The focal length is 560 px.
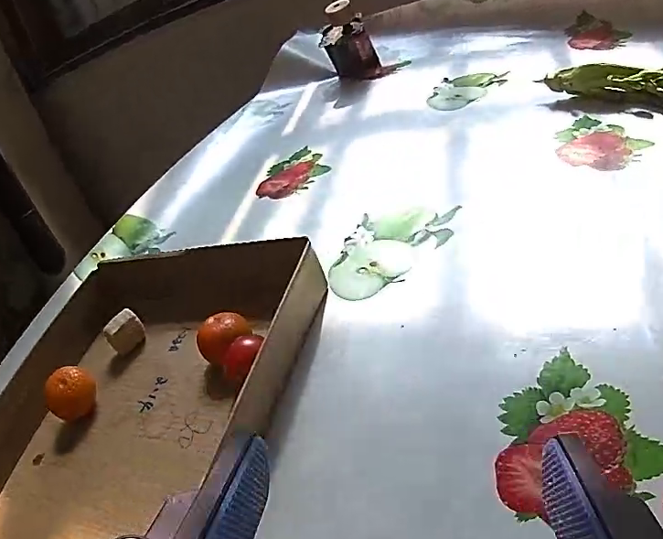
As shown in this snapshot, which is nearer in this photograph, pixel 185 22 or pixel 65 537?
pixel 65 537

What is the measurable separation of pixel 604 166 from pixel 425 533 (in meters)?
0.277

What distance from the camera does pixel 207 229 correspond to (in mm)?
490

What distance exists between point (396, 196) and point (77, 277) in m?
0.283

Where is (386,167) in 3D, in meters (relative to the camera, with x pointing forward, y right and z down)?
(0.453, 0.044, -0.083)

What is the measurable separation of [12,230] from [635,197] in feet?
7.028

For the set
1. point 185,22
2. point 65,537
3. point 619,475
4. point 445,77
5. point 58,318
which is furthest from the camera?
point 185,22

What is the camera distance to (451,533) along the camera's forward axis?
20.1 centimetres

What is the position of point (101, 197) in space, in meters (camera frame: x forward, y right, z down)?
(2.115, -0.927, -0.292)

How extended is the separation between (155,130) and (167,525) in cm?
187.9

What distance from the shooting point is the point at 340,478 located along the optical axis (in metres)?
0.242

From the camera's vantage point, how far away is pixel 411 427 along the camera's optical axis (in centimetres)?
25.0

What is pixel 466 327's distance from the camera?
286 millimetres

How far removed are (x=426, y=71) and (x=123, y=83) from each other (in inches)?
55.85

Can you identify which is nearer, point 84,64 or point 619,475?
point 619,475

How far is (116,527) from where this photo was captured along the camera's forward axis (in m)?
0.258

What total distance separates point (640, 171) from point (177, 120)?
1632 mm

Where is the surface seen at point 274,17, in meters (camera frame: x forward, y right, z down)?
(1.399, -0.166, -0.673)

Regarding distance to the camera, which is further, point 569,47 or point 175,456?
point 569,47

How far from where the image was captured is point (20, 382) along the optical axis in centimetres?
35.4

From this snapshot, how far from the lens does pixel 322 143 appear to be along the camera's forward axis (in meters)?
0.547

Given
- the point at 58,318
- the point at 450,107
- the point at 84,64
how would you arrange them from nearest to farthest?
the point at 58,318 → the point at 450,107 → the point at 84,64

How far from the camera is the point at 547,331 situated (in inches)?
10.28
